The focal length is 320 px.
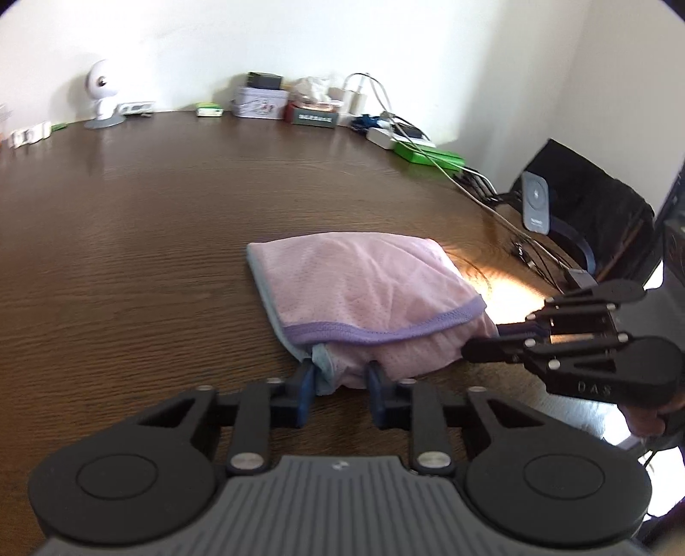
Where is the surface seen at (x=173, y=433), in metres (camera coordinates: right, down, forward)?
(-0.039, 0.034, 0.062)

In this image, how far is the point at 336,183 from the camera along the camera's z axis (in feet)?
1.246

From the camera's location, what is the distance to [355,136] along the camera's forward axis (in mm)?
612

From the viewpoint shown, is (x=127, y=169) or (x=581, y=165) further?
(x=581, y=165)

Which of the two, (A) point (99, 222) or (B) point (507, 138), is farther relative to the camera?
(B) point (507, 138)

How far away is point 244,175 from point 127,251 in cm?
18.1

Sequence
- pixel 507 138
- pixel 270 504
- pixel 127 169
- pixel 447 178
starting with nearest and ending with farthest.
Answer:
pixel 270 504, pixel 127 169, pixel 447 178, pixel 507 138

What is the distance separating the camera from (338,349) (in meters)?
0.156

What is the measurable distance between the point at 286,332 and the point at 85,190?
28.2 cm

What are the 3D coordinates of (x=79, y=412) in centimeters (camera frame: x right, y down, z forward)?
(-12.7, 6.0, 10.7)

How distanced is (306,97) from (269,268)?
0.521 metres

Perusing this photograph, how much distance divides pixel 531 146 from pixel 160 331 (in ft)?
4.561

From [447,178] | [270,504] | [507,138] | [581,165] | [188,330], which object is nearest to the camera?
[270,504]

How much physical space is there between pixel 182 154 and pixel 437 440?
1.386 ft

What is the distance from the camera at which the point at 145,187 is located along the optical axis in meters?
0.271

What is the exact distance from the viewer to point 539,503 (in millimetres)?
39

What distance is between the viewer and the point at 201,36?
448 millimetres

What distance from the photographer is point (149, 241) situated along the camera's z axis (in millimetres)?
212

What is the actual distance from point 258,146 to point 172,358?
1.225ft

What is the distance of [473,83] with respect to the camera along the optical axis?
0.767 metres

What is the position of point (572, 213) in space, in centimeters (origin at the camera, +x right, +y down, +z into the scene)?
(65.2, -21.3, 70.9)

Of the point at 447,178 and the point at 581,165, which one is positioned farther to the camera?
the point at 581,165

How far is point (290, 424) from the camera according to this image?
9.4cm
